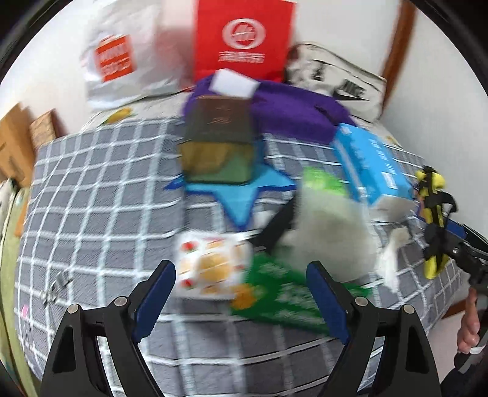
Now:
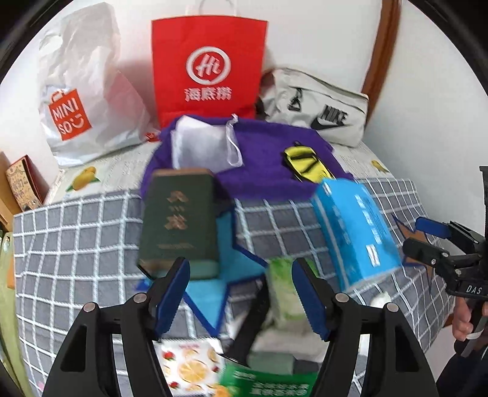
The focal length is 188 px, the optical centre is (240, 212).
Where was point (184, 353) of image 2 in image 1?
[209, 245]
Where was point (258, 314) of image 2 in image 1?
[288, 211]
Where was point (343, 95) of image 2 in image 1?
[362, 74]
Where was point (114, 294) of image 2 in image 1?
[141, 192]
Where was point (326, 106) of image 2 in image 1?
[346, 80]
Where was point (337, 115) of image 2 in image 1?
[356, 89]
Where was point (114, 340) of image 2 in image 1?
[129, 238]
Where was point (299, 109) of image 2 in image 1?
[321, 79]
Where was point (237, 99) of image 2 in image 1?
[266, 64]
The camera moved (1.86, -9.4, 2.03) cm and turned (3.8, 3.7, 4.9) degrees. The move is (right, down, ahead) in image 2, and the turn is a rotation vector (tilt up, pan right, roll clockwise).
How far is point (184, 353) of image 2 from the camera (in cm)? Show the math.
Same point in image 1: (209, 245)
Lens distortion: too large to triangulate
Estimated depth ≈ 13.8 cm
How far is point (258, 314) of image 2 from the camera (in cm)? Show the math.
Same point in image 1: (288, 211)
Lens distortion: too large to triangulate
Estimated depth ≈ 16.8 cm
